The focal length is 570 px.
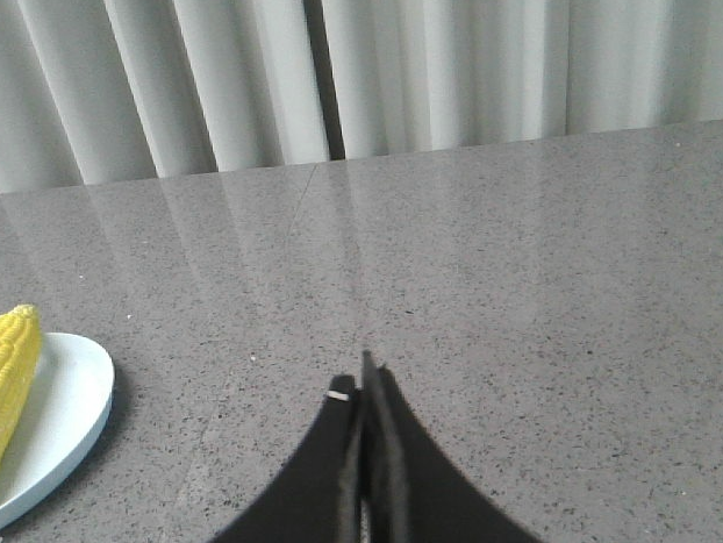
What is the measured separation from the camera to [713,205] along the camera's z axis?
511 mm

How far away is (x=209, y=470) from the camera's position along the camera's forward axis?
32.2 centimetres

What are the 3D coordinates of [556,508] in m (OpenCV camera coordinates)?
(0.092, 0.112, 0.276)

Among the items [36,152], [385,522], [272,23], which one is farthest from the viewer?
[36,152]

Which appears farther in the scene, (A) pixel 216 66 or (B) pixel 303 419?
(A) pixel 216 66

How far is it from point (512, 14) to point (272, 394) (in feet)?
1.749

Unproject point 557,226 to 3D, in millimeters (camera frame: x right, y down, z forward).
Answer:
(175, -41, 517)

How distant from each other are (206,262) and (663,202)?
16.80 inches

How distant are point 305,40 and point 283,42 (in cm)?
2.7

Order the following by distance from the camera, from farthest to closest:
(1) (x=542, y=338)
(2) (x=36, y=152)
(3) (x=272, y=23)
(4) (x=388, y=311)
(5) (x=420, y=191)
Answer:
(2) (x=36, y=152) → (3) (x=272, y=23) → (5) (x=420, y=191) → (4) (x=388, y=311) → (1) (x=542, y=338)

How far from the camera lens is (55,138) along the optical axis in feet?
2.592

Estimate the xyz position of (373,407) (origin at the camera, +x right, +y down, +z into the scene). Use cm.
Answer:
(0.2, 2.3, 9.6)

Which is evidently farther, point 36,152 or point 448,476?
point 36,152

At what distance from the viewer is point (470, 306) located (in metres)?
0.425

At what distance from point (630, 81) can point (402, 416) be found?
719 mm

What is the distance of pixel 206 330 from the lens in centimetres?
44.3

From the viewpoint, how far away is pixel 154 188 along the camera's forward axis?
75.0cm

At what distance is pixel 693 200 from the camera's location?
525 mm

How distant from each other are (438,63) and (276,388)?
48.1cm

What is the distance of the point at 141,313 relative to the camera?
478 mm

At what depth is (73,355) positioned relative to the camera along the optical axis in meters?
0.417

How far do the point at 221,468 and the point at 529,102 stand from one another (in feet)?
1.878

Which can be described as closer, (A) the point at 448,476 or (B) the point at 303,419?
(A) the point at 448,476
